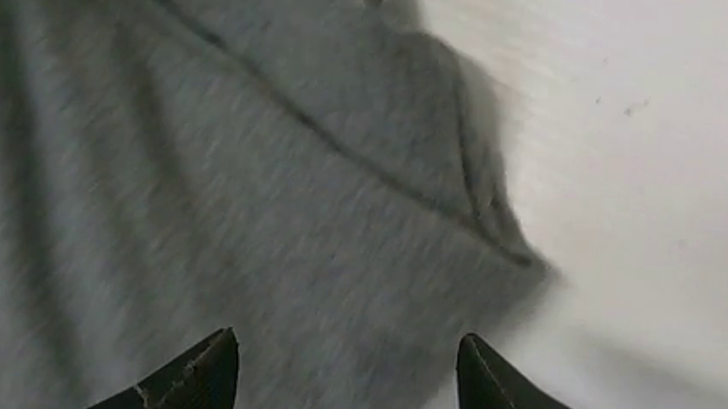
Relative to the jaws, the side-to-side position of the grey fabric @ column 156, row 120 is 6.2 cm left.
Counting only the direction the gripper points, the grey fabric @ column 156, row 120 is ahead of the jaw tips by 8.6 cm.
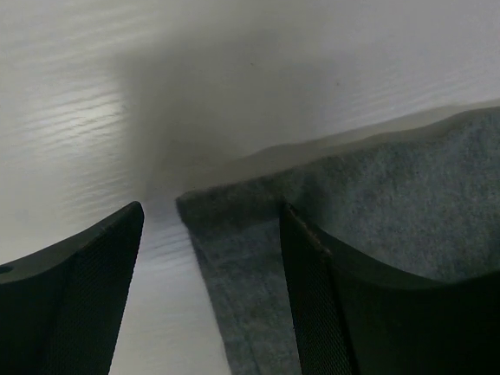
Relative to the jaws, the side-to-side position of the grey fabric @ column 414, row 203 is 10.2 cm right.
Counting only the direction the gripper points, the grey fabric @ column 414, row 203 is ahead of the jaw tips by 1.3 cm.
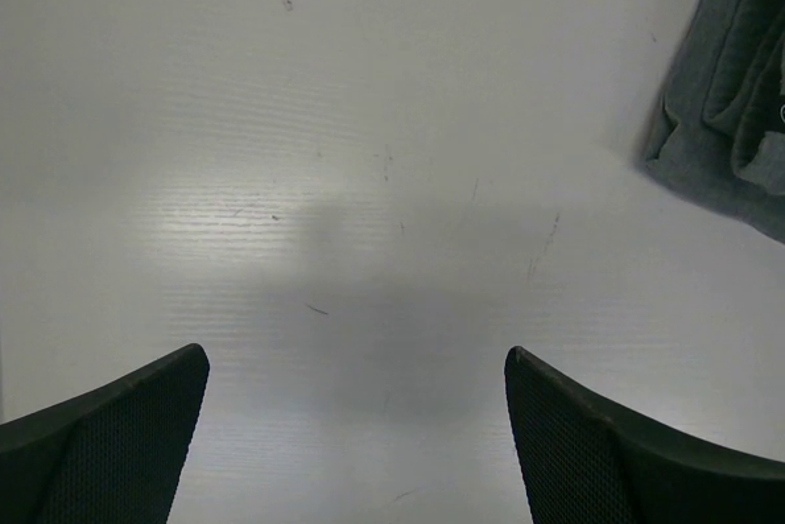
Relative to the jaws, the side-to-side position of the grey fabric @ column 721, row 87 is 20.5 cm right.
Counting only the direction the gripper points, the grey fabric @ column 721, row 87 is ahead of the jaw tips by 20.1 cm.
